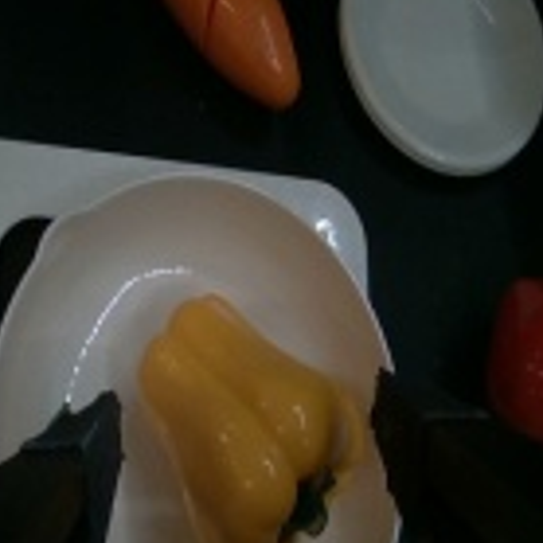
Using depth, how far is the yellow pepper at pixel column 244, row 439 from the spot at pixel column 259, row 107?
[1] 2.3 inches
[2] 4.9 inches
2
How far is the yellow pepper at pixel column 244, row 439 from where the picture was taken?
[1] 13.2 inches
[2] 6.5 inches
2
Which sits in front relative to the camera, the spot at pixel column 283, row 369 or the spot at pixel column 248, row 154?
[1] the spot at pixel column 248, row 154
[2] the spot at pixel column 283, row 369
2
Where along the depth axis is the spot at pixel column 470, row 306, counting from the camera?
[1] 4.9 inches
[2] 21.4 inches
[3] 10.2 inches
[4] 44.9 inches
3
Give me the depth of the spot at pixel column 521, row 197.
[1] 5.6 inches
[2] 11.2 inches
2
